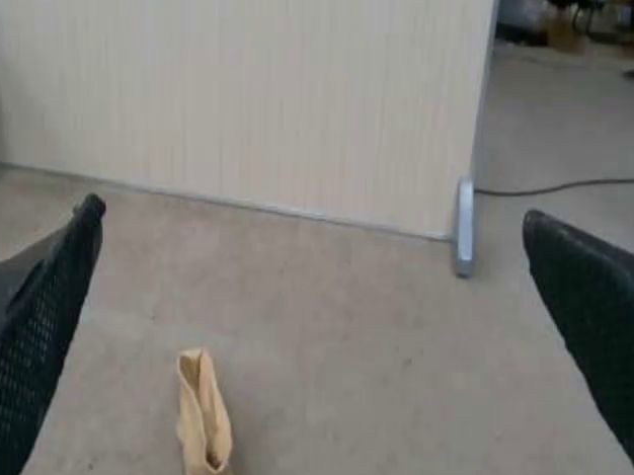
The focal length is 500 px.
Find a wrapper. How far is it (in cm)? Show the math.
Pixel: (205, 431)
Opposite edges: (178, 437), (231, 427)
Size in pixels = sqrt((231 - 178)^2 + (437 - 427)^2) = 54 px
Real size ≈ 6.9 cm
Depth = focal length * real size / size in pixels = 500 * 6.9 / 54 = 63.9 cm
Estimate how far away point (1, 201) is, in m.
1.158
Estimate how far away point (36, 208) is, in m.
1.140
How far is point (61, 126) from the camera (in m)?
1.240
